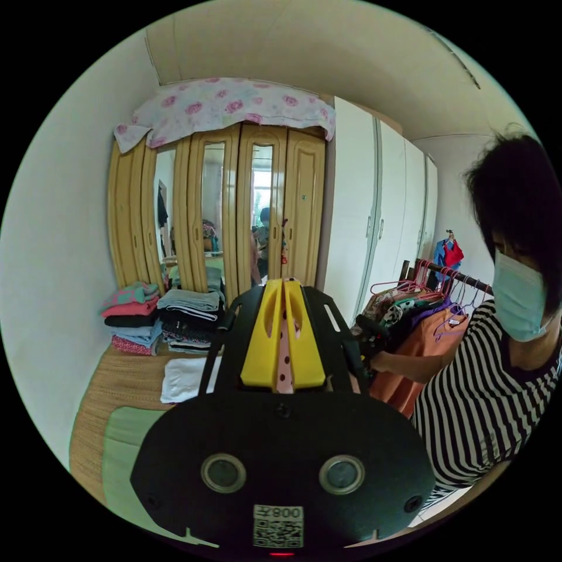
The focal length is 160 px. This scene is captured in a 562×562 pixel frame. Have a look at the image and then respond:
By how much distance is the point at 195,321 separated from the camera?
1316 mm

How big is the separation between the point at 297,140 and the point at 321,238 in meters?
1.241

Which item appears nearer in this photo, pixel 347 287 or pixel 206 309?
pixel 206 309

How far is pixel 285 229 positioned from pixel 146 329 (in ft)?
5.955

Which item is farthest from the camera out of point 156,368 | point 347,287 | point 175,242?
point 347,287

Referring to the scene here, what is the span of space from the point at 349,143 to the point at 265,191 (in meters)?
1.280

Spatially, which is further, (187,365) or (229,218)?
(229,218)

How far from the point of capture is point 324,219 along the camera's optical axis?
6.151 feet

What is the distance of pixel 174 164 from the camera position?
1.235 metres

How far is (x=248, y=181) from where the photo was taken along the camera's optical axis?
5.006 ft

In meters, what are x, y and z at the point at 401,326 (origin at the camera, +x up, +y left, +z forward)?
(-0.254, -0.727, 0.845)

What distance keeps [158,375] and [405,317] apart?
1921 mm

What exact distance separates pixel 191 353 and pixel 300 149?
246.2 centimetres

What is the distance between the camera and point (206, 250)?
5.679 ft

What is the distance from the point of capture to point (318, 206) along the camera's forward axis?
182.3cm

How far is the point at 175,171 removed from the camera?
4.155ft

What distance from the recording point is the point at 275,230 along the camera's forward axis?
178.4cm

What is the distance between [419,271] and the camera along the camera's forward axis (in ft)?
3.350

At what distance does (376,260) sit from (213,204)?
2.202 metres

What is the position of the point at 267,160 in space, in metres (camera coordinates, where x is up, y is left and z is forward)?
(1.387, 0.177, 1.513)

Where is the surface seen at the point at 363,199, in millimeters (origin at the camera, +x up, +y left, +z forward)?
(1088, -1007, 1778)

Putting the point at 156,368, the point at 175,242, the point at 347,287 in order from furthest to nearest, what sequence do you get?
the point at 347,287 → the point at 175,242 → the point at 156,368
